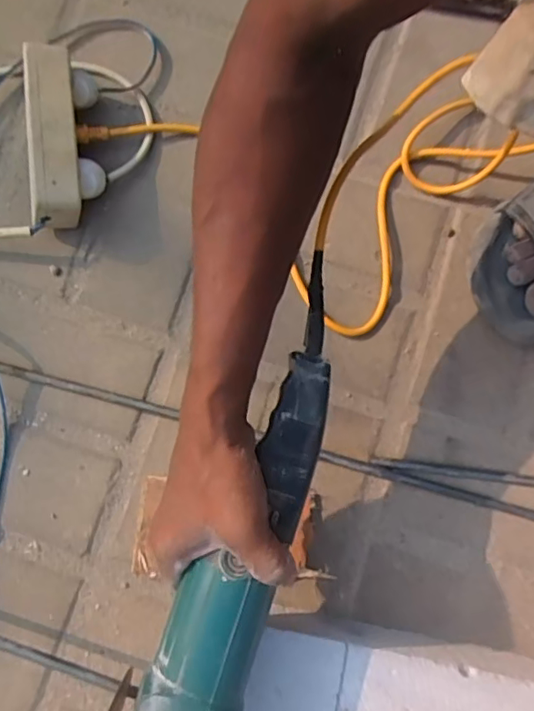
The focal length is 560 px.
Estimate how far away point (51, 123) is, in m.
0.487
